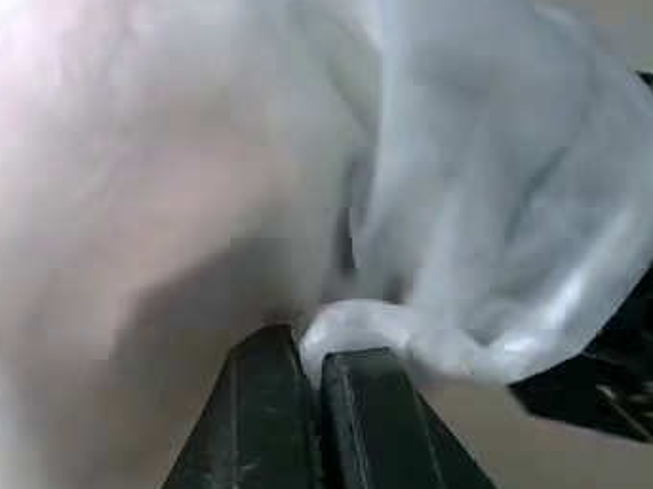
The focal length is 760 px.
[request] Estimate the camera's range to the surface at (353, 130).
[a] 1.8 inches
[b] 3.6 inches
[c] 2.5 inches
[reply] [b]
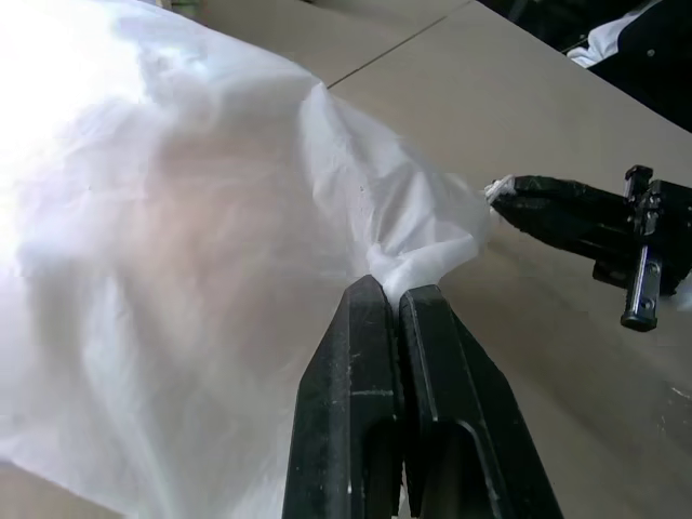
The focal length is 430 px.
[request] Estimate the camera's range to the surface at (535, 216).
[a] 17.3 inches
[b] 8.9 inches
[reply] [b]
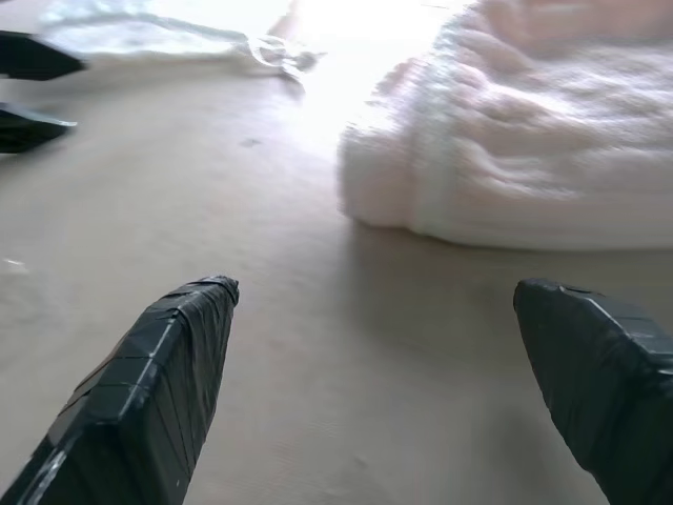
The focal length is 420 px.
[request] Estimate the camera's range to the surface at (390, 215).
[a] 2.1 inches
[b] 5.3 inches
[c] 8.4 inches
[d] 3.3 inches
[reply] [b]
